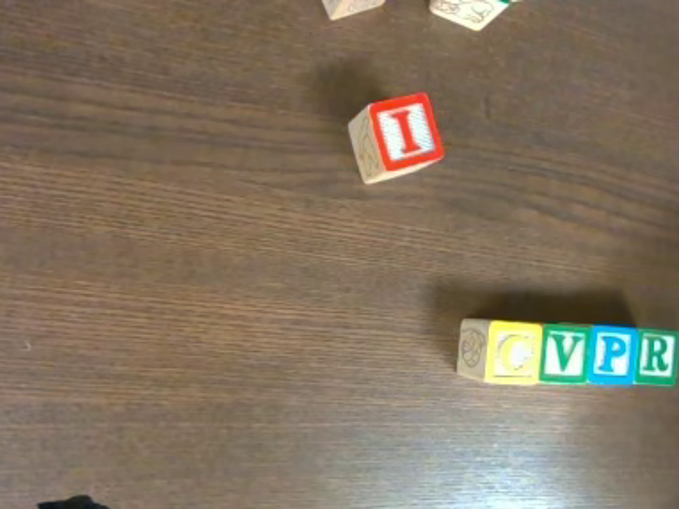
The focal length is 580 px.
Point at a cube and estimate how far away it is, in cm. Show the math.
Pixel: (391, 130)
Edges: (355, 149), (436, 124)
Span in pixels = √((436 − 355)² + (149 − 124)²) = 85 px
True span ≈ 3.9 cm
Depth = focal length × true span ÷ span in pixels = 580 × 3.9 ÷ 85 = 26.6 cm
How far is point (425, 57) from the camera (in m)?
0.290
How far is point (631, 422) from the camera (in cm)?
34.7
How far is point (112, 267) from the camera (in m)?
0.243
